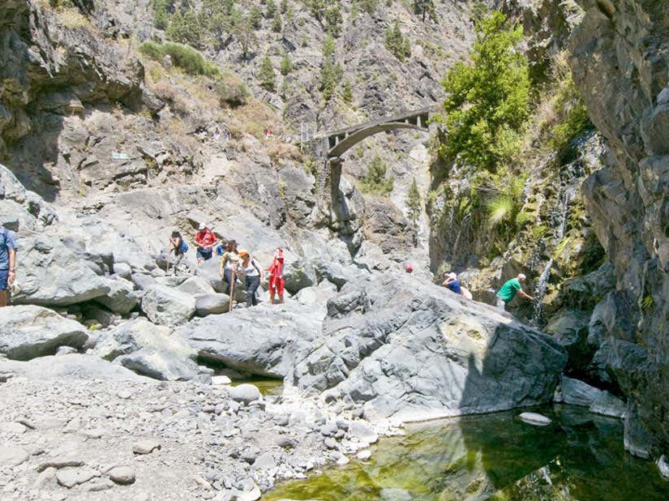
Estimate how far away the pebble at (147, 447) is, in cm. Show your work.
Endpoints: (132, 449), (160, 445)
Physical size ≈ 32.5 cm
Apparent size = sqrt((160 - 132)^2 + (449 - 445)^2) = 28 px
Focal length ≈ 530 px
Distance = focal length * physical size / apparent size = 530 * 32.5 / 28 = 615.2 cm
